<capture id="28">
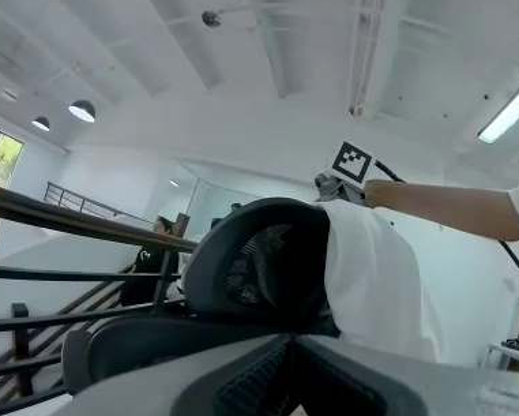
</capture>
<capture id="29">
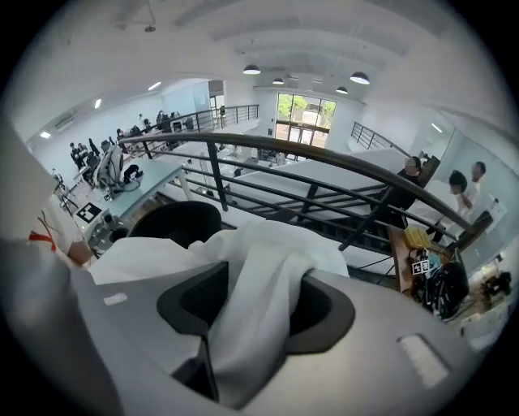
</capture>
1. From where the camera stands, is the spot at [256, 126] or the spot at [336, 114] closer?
The spot at [336, 114].
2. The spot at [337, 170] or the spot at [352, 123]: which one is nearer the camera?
The spot at [337, 170].
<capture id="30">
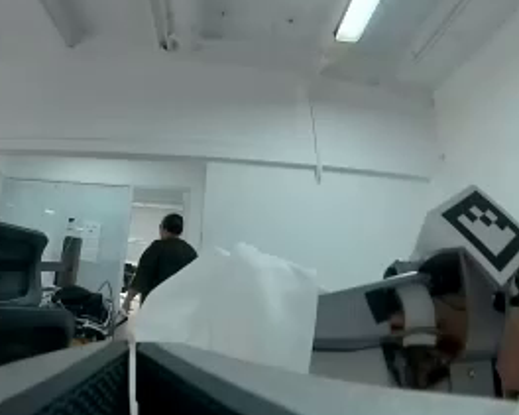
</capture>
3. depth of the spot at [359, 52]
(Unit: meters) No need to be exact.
About 3.0 metres.
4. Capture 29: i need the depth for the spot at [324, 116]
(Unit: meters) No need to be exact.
About 5.4 metres.
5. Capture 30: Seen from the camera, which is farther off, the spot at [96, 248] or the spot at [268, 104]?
The spot at [96, 248].
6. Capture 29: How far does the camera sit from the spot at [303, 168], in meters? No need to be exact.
About 2.2 metres.
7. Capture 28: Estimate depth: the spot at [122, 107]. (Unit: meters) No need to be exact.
About 4.7 metres.
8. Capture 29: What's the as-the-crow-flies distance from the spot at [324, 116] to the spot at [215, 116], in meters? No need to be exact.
About 5.7 metres.
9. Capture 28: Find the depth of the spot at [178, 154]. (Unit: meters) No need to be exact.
About 3.6 metres.
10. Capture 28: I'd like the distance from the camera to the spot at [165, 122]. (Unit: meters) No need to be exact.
About 4.0 metres.
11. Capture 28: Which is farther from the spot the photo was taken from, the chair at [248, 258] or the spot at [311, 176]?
The spot at [311, 176].
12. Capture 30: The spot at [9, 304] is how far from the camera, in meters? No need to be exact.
About 0.4 metres.
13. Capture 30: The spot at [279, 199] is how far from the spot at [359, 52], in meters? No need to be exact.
About 1.7 metres.
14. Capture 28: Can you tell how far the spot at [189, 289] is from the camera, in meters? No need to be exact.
About 0.2 metres.
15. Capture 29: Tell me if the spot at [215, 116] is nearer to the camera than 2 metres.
No.
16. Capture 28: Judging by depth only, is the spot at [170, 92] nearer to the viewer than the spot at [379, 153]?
No.
